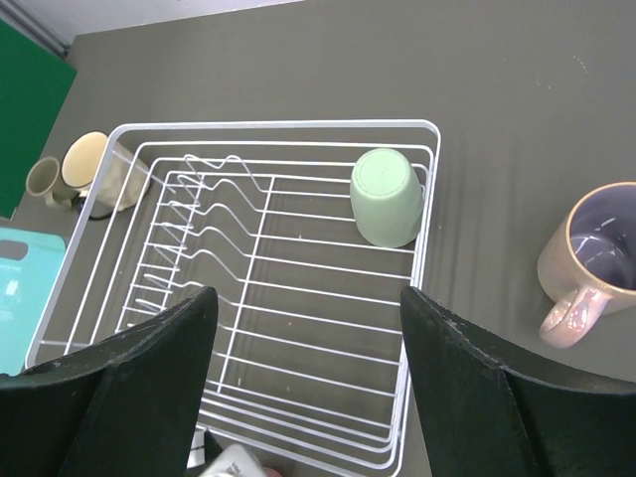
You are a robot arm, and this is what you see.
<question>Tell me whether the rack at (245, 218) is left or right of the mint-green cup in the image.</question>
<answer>left</answer>
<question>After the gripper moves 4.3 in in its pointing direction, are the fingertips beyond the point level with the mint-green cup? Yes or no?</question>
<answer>no</answer>
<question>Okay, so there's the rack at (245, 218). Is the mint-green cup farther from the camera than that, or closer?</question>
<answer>closer</answer>
